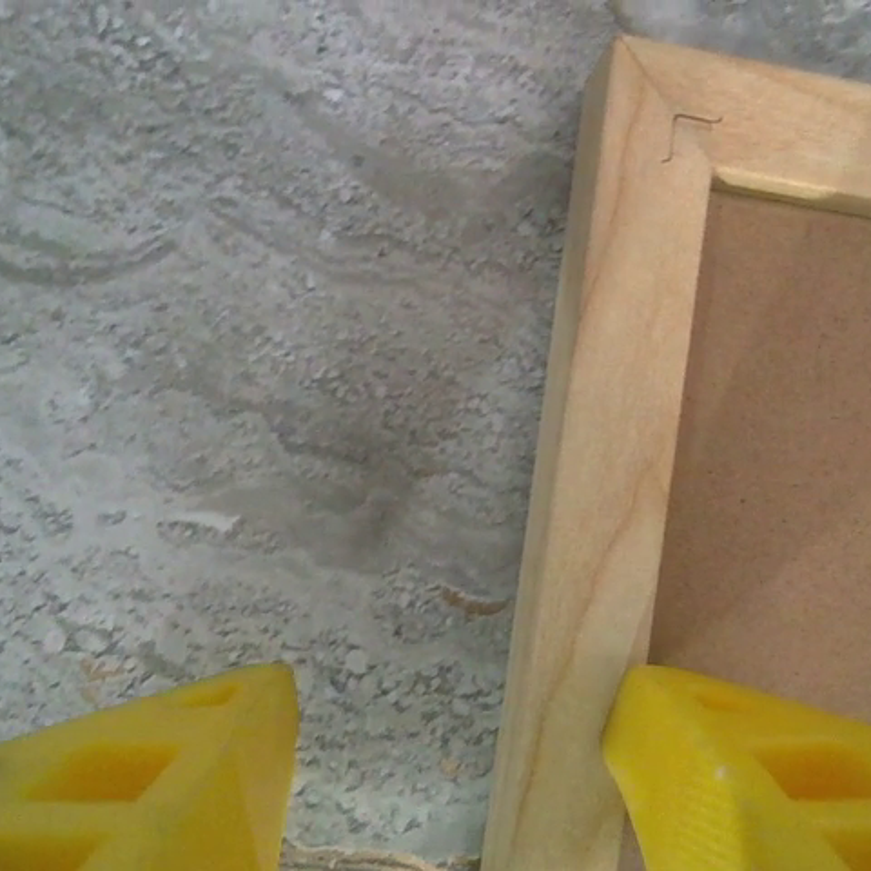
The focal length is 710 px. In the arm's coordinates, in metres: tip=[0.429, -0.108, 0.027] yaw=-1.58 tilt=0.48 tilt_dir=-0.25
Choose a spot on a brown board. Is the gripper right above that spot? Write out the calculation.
Brown board: at (842, 570)
Where the gripper would land: (455, 676)
Error right in the image ≈ 0.056 m
Error up in the image ≈ 0.016 m
Image right, in the arm's axes = (cos(yaw), sin(yaw)) = (cos(-1.58), sin(-1.58)) = (-0.009, -1.000)
Image up, in the arm's axes = (-sin(yaw), cos(yaw)) = (1.000, -0.009)
Move = error right · image right + error up · image up = 0.056 · (-0.009, -1.000) + 0.016 · (1.000, -0.009) = (0.015, -0.056) m
Goal = tip + move = (0.429, -0.108) + (0.015, -0.056) = (0.444, -0.164) m
Length of the move = √(0.015² + (-0.056)²) = 0.058 m
Lined up (within 0.02 m)? 0.058 ≥ 0.02, so no
